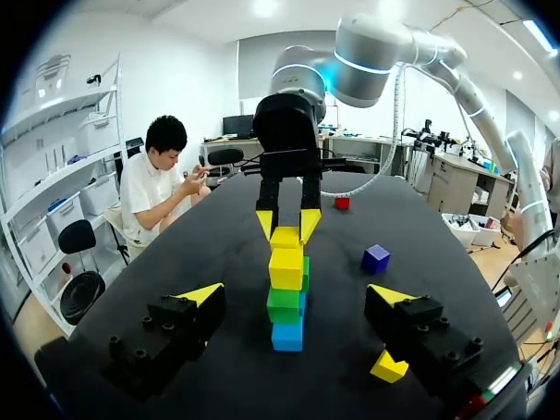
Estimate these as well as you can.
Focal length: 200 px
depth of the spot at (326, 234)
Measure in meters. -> 0.37 m
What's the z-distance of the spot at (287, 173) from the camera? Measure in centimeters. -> 24 cm
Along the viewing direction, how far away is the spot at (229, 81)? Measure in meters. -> 2.93 m
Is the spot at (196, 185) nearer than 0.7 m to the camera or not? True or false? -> false
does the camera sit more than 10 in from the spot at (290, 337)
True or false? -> false
